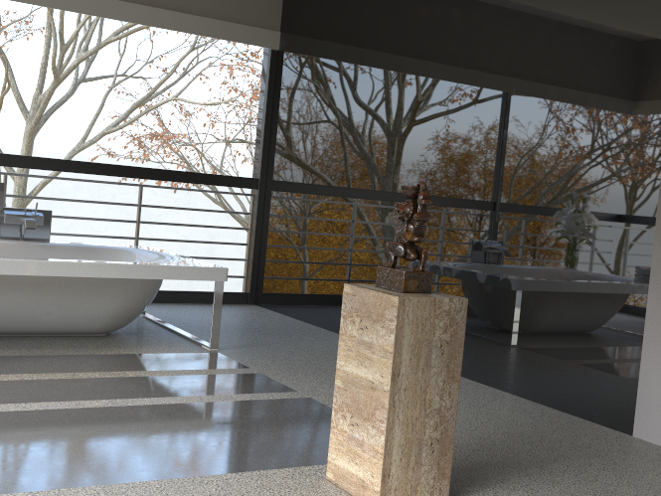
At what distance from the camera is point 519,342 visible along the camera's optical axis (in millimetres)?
4841

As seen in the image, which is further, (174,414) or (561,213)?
(561,213)

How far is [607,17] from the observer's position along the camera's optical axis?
441cm

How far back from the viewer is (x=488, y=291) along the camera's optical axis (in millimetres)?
5070

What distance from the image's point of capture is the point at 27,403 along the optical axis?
3.75 meters

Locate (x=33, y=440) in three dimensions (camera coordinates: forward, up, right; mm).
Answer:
(3242, -708, -1093)

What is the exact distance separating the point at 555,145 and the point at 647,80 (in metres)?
0.64

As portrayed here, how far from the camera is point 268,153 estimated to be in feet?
24.6

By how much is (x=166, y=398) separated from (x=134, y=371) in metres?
0.56

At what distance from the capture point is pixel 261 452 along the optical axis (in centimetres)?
336

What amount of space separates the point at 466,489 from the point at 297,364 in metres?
2.11

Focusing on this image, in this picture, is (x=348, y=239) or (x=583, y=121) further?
(x=348, y=239)

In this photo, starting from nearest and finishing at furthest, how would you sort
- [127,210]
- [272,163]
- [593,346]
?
[593,346] → [272,163] → [127,210]

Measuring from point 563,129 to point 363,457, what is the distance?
95.5 inches

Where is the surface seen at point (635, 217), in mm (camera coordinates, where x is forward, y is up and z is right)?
(4215, 147, 1454)

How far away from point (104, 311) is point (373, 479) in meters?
2.84

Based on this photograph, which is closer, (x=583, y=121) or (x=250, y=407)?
(x=250, y=407)

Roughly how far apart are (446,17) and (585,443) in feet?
9.26

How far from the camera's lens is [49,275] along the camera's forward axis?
4775mm

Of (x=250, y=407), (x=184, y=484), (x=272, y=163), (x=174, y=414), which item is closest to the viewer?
(x=184, y=484)

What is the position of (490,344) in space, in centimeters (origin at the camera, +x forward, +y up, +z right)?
(504, -55, 91)

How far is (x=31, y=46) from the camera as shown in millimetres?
8132

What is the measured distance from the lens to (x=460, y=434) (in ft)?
12.8
